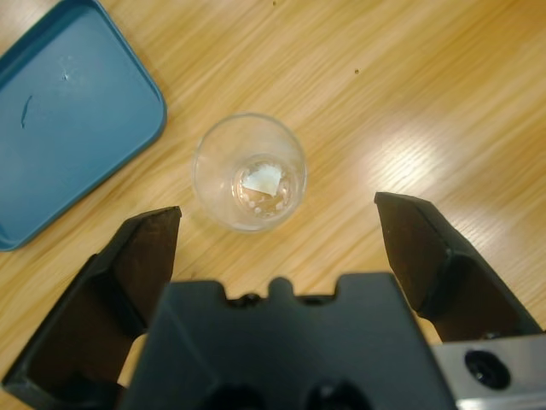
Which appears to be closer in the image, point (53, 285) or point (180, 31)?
point (180, 31)

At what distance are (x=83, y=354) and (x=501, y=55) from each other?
334 mm

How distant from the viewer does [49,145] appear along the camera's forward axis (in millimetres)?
249

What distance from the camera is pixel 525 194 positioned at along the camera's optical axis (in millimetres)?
213

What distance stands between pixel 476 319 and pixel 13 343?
16.11 inches

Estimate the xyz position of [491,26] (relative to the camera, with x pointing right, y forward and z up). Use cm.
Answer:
(18.5, 21.1, 16.9)

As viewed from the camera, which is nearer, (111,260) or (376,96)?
(111,260)

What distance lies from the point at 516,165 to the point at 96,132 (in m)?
0.383

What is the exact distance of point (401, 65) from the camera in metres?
0.219

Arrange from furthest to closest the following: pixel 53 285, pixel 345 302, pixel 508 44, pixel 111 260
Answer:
1. pixel 53 285
2. pixel 508 44
3. pixel 111 260
4. pixel 345 302

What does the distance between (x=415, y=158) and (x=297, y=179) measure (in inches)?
4.09

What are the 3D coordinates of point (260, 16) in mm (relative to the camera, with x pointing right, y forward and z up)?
(-16, 228, 185)

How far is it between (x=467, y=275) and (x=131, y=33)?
1.058 ft

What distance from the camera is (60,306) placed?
6.1 centimetres

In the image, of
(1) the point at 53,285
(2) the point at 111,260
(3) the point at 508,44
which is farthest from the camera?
(1) the point at 53,285

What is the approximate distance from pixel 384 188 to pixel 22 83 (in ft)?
1.229

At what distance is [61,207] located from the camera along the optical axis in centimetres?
24.1

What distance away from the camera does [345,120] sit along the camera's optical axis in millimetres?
225

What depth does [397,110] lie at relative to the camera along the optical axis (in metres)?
0.221

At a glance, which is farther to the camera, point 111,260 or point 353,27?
point 353,27

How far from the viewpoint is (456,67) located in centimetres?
21.5

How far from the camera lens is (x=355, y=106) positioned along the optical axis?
0.224m

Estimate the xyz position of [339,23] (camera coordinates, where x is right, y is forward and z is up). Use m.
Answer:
(0.053, 0.222, 0.175)
